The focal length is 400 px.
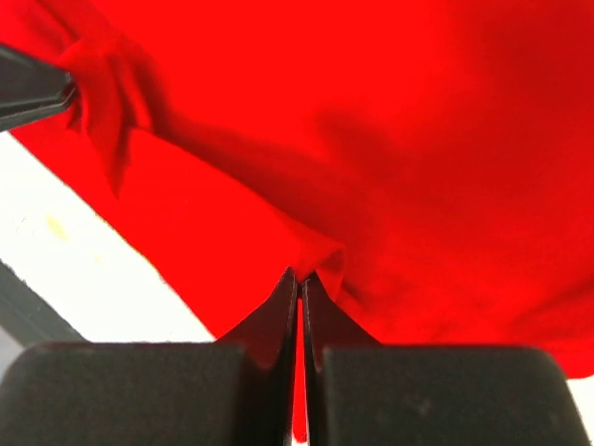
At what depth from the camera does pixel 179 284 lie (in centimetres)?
25.6

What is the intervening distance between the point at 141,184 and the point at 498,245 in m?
0.184

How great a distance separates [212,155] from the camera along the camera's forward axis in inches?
8.13

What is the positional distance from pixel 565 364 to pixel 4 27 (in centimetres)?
33.3

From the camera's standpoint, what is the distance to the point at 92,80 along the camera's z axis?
19.3 cm

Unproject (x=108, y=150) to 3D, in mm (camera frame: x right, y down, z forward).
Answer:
(-100, -39, 211)

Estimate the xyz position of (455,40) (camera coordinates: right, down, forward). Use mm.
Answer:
(55, -63, 135)

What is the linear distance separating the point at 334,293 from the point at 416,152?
0.082m

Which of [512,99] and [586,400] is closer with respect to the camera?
[512,99]

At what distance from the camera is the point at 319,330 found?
0.282 feet

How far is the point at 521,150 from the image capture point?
0.467 feet

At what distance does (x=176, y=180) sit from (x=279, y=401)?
7.15 inches

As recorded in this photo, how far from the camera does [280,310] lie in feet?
0.325

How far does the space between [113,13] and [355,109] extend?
0.129 metres

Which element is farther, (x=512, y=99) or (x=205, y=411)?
(x=512, y=99)

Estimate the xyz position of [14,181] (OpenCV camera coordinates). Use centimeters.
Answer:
(-21.7, -3.2, 30.3)

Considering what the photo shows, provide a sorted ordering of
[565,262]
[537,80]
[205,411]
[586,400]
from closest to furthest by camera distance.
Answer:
[205,411] < [537,80] < [565,262] < [586,400]

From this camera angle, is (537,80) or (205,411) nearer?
(205,411)

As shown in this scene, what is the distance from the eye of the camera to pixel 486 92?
0.139m

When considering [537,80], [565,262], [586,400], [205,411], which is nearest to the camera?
[205,411]

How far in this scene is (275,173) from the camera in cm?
19.5

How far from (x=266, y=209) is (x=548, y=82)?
12.9 centimetres

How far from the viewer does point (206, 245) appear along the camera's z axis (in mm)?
231
